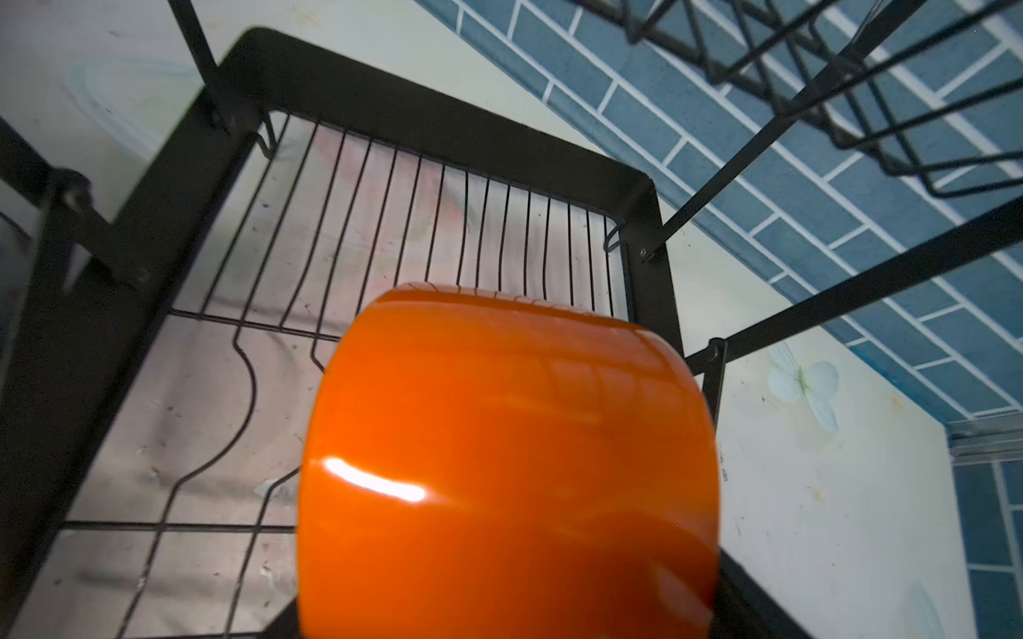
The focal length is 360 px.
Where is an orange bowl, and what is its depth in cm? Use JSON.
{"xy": [453, 398], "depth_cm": 5.4}
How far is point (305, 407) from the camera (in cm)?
19.9
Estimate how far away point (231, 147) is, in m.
0.207
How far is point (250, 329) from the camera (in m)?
0.204
